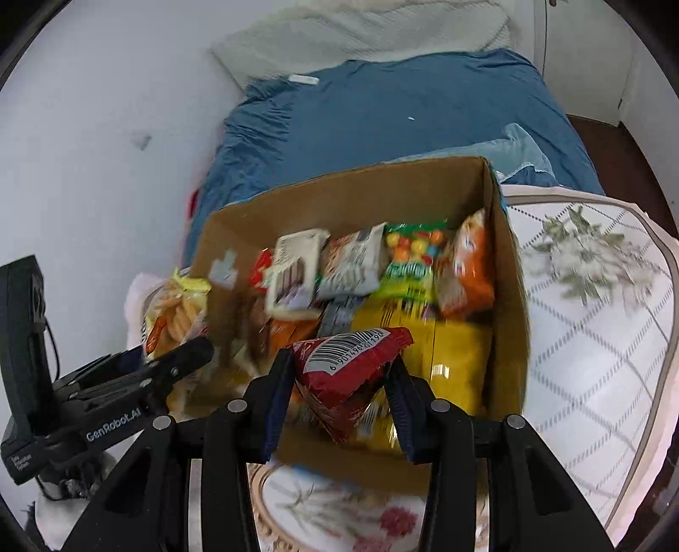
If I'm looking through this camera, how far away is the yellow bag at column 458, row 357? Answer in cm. 20.5 cm.
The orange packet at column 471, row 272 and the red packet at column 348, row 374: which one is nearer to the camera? The red packet.
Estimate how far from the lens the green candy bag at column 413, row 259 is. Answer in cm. 26.5 cm.
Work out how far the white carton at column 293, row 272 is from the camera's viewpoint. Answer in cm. 31.7 cm.
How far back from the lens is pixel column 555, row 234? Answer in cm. 22.8 cm.
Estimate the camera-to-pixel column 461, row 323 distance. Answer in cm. 22.0 cm.
